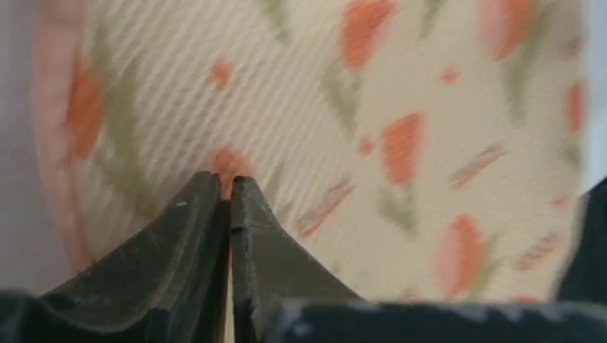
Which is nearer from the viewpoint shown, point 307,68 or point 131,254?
point 131,254

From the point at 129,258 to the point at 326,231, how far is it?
3.90 inches

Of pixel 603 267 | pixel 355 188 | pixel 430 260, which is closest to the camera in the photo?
pixel 355 188

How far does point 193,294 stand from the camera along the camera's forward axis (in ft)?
0.30

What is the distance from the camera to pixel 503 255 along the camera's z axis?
23.4 centimetres

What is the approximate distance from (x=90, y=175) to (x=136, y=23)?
0.118 feet

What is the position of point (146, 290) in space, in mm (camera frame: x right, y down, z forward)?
(-20, 15, 80)

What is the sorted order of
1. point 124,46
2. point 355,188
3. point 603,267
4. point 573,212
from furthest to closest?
point 603,267, point 573,212, point 355,188, point 124,46

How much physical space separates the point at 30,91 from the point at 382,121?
0.10m

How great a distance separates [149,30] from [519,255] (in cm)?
16.5

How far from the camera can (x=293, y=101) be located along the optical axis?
16.4 cm

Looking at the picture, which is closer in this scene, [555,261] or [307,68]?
[307,68]

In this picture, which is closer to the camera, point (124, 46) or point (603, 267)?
point (124, 46)

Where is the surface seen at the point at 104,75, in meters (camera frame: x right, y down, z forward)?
(-0.044, -0.021, 0.134)

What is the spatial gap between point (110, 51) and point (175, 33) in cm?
1.5

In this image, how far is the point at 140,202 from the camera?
0.15 m

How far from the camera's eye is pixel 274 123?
0.535 ft

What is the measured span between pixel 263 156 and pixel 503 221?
106 mm

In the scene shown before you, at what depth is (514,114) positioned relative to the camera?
0.712ft

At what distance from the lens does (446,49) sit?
0.626 feet

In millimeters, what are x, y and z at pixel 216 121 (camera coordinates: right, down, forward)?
(-22, -12, 152)

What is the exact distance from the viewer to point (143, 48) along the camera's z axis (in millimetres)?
137

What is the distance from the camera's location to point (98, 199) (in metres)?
0.14
